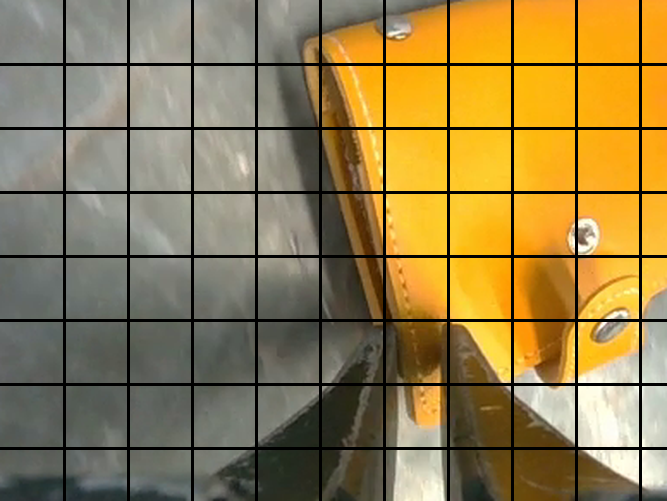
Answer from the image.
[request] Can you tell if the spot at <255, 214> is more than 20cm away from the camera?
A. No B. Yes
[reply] A
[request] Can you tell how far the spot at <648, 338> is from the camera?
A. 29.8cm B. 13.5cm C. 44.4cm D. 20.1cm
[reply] D
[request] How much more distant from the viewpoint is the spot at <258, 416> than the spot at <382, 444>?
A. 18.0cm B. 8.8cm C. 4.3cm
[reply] C
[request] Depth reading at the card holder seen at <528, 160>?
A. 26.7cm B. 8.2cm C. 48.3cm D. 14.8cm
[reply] D
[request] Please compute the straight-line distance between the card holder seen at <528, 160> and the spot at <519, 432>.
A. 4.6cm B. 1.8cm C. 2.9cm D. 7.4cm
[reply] D
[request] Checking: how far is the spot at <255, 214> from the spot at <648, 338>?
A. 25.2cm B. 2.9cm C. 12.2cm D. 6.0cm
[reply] C
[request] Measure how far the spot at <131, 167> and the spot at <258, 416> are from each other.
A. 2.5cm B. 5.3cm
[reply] B
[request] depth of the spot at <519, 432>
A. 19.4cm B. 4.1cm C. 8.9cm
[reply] C
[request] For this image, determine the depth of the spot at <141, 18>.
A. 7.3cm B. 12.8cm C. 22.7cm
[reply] B
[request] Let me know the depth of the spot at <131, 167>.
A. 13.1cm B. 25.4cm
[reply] A
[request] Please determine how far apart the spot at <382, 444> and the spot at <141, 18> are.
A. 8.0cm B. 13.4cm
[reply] A
